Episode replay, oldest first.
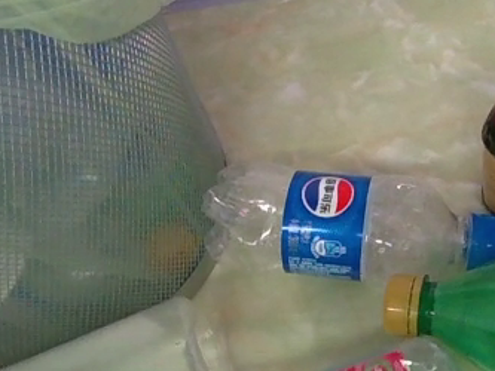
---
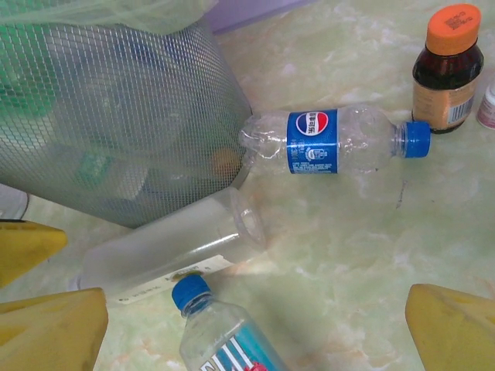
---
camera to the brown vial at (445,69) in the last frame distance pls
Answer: 20.7 centimeters
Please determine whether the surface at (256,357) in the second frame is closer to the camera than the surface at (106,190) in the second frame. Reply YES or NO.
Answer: YES
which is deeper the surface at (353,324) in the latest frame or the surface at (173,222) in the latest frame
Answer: the surface at (173,222) in the latest frame
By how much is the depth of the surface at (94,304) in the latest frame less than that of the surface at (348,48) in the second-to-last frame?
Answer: 34.6 centimeters
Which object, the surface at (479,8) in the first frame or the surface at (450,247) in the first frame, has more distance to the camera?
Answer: the surface at (479,8) in the first frame
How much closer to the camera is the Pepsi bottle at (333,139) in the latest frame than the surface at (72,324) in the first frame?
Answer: 5.9 centimeters
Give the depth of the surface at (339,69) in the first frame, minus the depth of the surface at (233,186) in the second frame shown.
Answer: 11.3 centimeters
